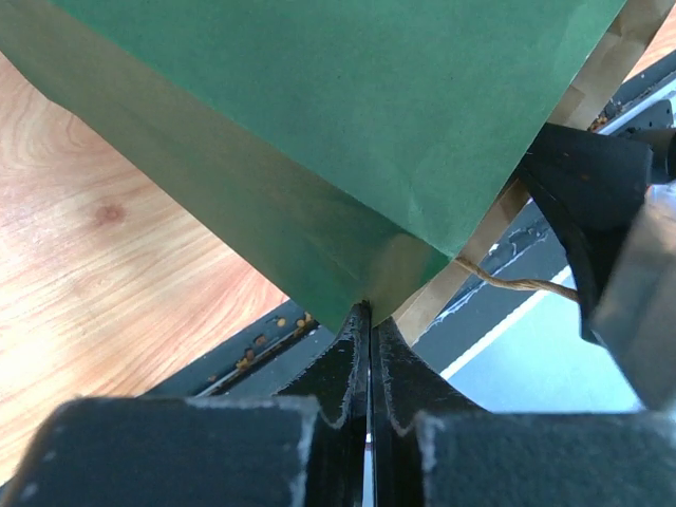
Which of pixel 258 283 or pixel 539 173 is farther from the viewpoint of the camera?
pixel 258 283

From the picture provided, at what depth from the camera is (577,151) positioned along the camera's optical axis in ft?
0.629

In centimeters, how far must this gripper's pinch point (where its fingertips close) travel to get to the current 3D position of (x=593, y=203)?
9.9

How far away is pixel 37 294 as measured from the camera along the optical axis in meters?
0.288

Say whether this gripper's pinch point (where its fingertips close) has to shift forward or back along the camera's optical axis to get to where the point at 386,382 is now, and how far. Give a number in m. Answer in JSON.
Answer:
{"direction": "back", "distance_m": 0.065}

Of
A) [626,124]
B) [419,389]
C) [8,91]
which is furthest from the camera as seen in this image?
[626,124]

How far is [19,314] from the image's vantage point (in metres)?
0.285

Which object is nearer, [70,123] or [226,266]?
[70,123]

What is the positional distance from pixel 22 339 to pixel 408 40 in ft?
0.959

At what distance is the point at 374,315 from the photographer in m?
0.131

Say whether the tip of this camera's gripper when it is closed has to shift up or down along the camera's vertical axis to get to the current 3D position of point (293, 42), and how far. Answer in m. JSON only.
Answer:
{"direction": "up", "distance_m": 0.070}

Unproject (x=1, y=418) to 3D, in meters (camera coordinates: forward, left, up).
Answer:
(0.290, 0.203, -0.100)

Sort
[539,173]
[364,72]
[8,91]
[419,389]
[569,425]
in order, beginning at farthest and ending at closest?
1. [8,91]
2. [539,173]
3. [364,72]
4. [419,389]
5. [569,425]

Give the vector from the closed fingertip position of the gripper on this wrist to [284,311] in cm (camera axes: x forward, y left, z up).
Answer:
(22.9, 5.4, -2.8)

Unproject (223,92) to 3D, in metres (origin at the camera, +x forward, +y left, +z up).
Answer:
(0.115, 0.028, 0.039)

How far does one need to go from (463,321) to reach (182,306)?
0.260 meters

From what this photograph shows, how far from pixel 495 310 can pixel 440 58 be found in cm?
39.2

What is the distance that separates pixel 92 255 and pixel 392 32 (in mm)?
257

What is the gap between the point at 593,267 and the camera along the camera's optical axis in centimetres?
15.2

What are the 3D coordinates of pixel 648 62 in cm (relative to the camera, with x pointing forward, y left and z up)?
(52.0, -37.4, 23.1)

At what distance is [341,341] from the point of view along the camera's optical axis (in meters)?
0.108

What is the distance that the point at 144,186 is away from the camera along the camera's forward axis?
0.995ft

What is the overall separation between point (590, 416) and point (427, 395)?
0.046m

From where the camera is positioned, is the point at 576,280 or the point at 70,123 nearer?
the point at 576,280

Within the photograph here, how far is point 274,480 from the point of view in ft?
0.101

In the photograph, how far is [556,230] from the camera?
0.179 meters

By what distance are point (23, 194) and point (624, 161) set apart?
0.317m
